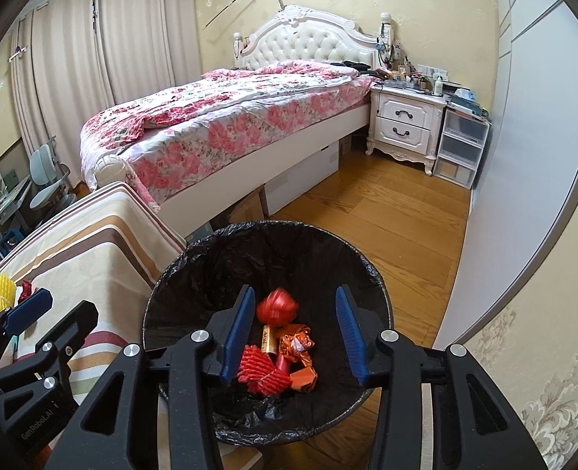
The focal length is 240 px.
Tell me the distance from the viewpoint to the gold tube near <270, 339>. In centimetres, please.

From the look of it, the gold tube near <270, 339> is 30 centimetres from the camera.

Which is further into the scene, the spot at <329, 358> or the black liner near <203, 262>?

Comparing the spot at <329, 358> with the black liner near <203, 262>, the object at greater depth is the black liner near <203, 262>.

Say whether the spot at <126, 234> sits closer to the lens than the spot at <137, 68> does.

yep

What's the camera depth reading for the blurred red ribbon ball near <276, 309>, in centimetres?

The range from the camera to the blurred red ribbon ball near <276, 309> is 31 centimetres.

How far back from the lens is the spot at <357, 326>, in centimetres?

Along the camera's viewing axis, the spot at <357, 326> is 8 centimetres out.

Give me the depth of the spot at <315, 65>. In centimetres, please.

The distance from the camera to the spot at <315, 65> is 134 centimetres.

